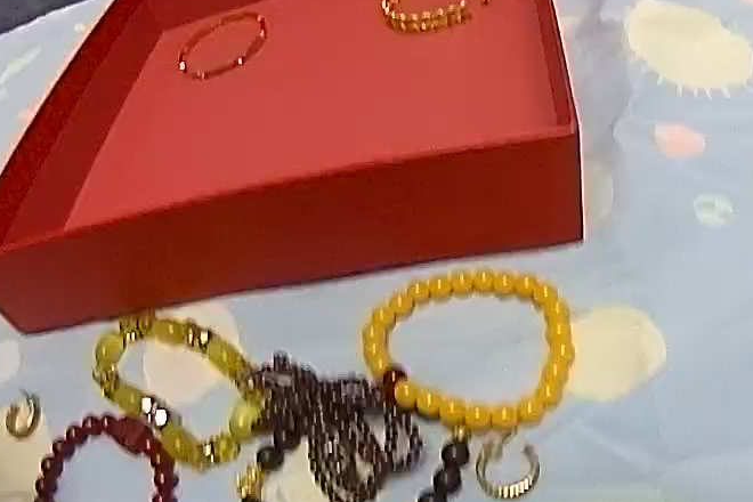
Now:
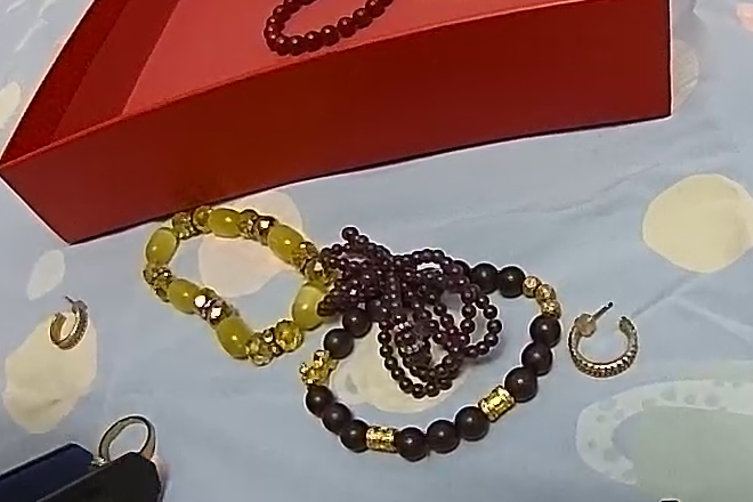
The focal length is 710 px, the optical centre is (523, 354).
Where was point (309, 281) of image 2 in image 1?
[244, 396]
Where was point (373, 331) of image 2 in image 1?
[303, 446]
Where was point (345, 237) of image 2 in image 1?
[275, 361]
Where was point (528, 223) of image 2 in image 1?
[447, 349]
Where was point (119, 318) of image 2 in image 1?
[70, 415]
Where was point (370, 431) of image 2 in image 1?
out of view
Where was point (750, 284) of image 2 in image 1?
[647, 413]
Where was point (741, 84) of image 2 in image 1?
[653, 210]
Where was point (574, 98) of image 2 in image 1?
[492, 228]
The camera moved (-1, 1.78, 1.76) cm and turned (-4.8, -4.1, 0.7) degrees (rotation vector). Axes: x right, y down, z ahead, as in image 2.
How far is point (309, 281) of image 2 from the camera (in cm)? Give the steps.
Same point in image 1: (244, 396)
Lens distortion: too large to triangulate
Depth by eye ≈ 20.9 cm
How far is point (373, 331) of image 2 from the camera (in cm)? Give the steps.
Same point in image 1: (303, 446)
Lens distortion: too large to triangulate
Depth by eye ≈ 19.7 cm
